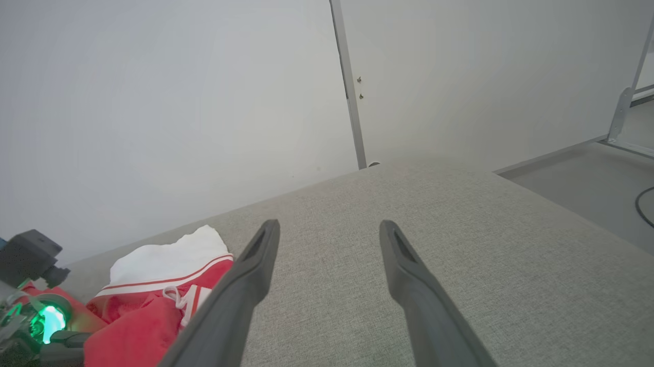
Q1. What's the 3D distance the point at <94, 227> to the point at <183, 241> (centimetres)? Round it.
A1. 32

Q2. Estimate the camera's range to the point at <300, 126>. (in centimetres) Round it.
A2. 55

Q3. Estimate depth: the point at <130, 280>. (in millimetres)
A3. 302

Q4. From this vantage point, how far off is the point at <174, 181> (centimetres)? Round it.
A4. 52

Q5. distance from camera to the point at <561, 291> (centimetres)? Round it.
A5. 20

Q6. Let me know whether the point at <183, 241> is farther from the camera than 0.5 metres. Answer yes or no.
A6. no

